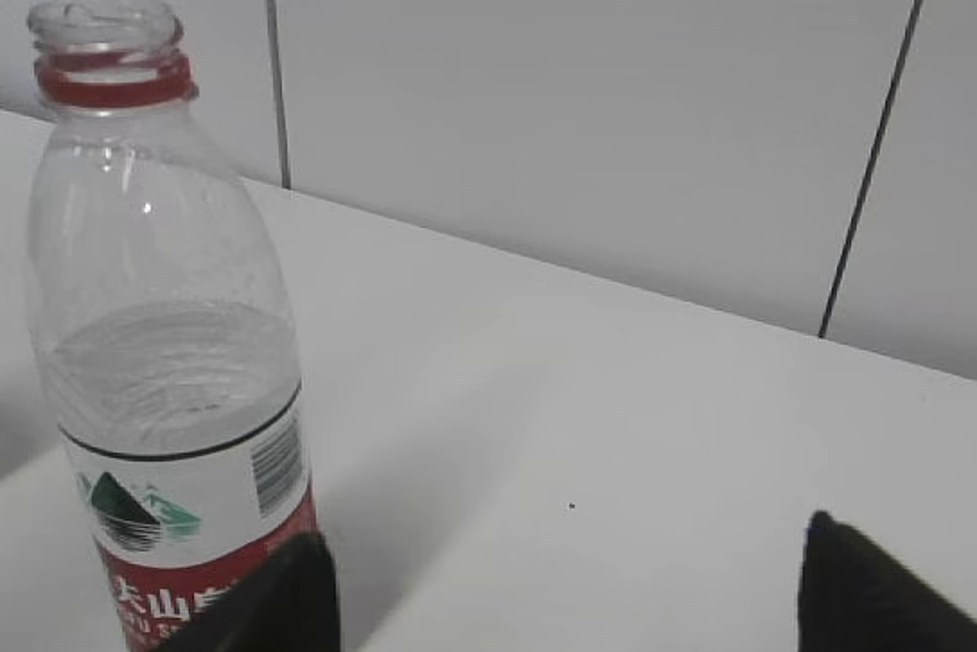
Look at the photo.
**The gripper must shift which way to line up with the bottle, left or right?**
left

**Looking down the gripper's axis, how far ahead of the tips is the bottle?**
10.6 centimetres

